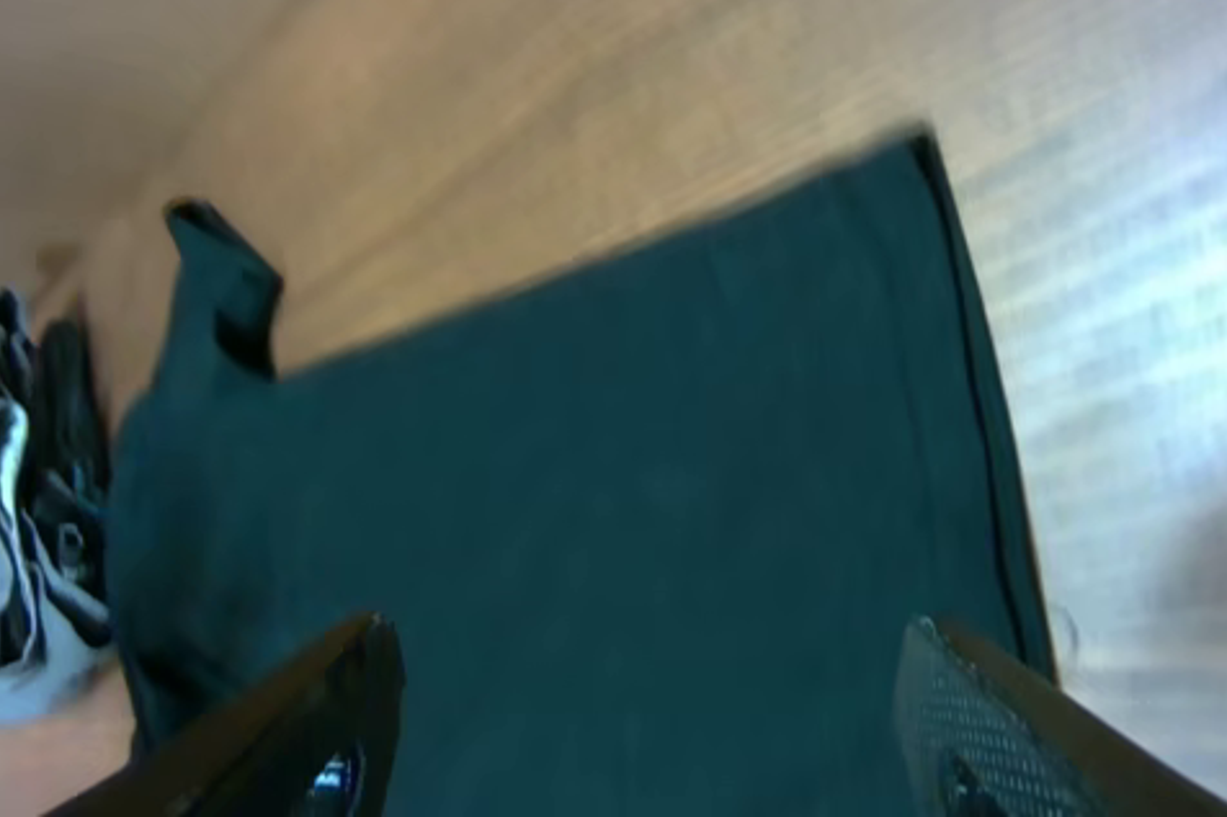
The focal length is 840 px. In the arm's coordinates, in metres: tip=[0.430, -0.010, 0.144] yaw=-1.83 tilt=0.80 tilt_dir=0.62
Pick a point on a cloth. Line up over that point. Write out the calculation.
Cloth: at (658, 478)
Going straight down, the gripper lands at: (1016, 508)
Error right in the picture ≈ -0.118 m
Error up in the picture ≈ -0.001 m
Picture right, in the arm's axes = (cos(yaw), sin(yaw)) = (cos(-1.83), sin(-1.83)) = (-0.256, -0.967)
Picture up, in the arm's axes = (-sin(yaw), cos(yaw)) = (0.967, -0.256)
Move = error right × picture right + error up × picture up = -0.118 × (-0.256, -0.967) + (-0.001) × (0.967, -0.256) = (0.029, 0.114) m
Goal = tip + move = (0.430, -0.010) + (0.029, 0.114) = (0.459, 0.104) m
Distance to move = √(0.029² + 0.114²) = 0.118 m
Lined up before moving (within 0.02 m)? 0.118 ≥ 0.02, so no
